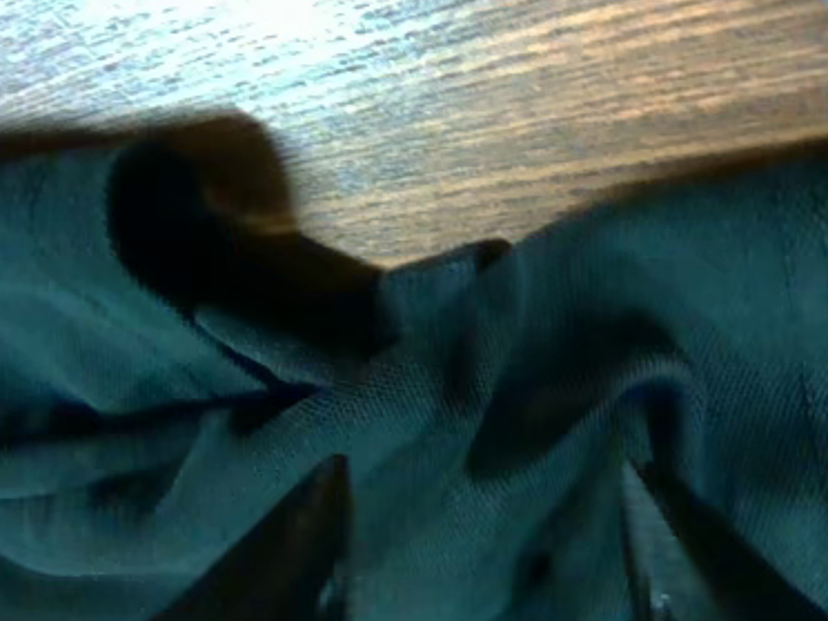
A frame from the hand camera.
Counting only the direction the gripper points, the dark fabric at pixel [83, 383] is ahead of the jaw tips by 1.7 in.
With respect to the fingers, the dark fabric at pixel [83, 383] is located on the left.
